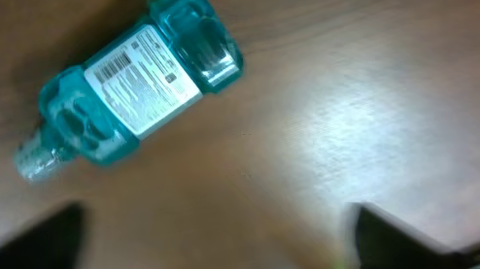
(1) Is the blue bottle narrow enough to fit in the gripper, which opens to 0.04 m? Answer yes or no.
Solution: No.
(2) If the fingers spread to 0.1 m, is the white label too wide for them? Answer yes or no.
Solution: No.
